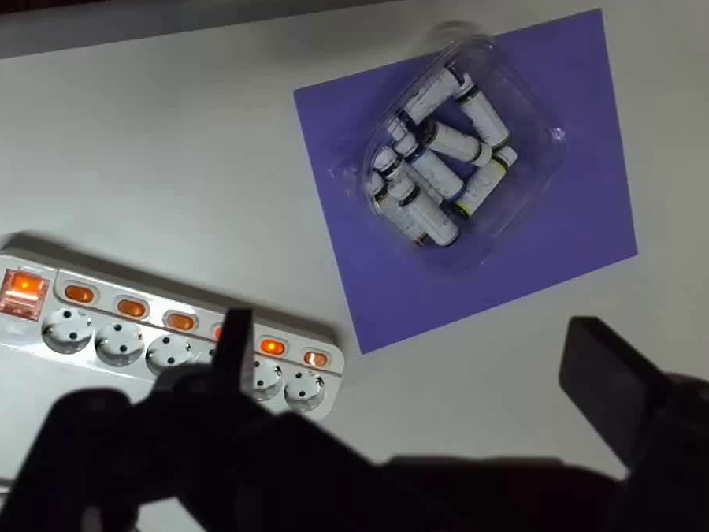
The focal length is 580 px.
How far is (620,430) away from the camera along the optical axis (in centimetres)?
13.9

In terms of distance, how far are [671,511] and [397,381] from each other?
0.523 meters

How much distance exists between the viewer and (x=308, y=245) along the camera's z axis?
53.9cm

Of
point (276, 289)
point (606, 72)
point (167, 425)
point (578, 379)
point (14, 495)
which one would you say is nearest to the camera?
point (14, 495)

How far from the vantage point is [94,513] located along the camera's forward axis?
7.9 centimetres

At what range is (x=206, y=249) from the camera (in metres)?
0.507

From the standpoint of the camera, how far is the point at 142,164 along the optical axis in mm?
476

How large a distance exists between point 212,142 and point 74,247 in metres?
0.147

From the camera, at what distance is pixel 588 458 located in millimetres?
697

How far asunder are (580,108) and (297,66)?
298 mm

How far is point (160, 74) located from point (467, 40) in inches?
10.95

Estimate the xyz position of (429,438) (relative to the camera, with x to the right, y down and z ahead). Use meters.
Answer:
(0.078, 0.182, 0.620)

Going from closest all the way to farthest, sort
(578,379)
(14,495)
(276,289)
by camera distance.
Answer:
1. (14,495)
2. (578,379)
3. (276,289)

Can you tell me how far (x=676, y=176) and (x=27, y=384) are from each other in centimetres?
68.9

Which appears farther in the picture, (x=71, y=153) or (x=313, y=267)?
(x=313, y=267)

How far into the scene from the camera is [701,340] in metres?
0.724

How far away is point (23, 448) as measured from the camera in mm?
483

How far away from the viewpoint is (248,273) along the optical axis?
1.719 ft

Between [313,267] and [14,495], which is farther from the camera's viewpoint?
[313,267]

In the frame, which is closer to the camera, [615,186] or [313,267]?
[313,267]

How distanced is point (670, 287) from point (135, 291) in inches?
22.99

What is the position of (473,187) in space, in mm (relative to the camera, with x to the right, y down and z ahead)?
(110, -73, 553)

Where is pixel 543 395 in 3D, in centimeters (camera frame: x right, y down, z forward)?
(20.7, 14.3, 65.9)
